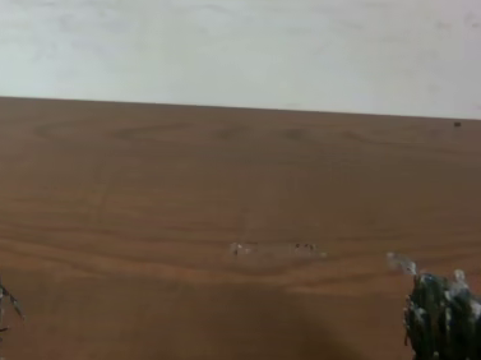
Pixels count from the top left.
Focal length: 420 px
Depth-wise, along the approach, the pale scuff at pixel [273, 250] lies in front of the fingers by 222 millimetres.
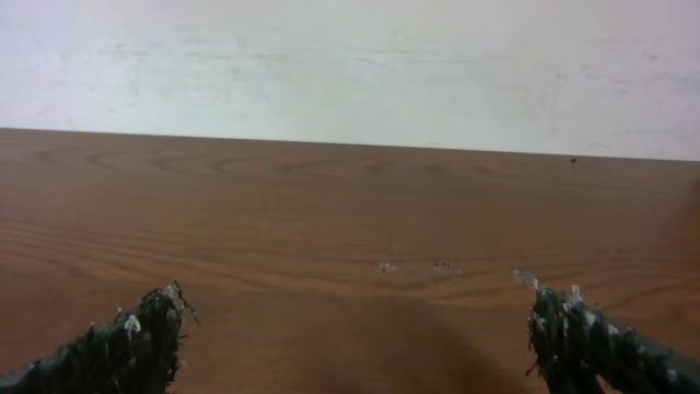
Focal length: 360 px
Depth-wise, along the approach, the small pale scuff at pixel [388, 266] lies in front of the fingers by 224 millimetres.
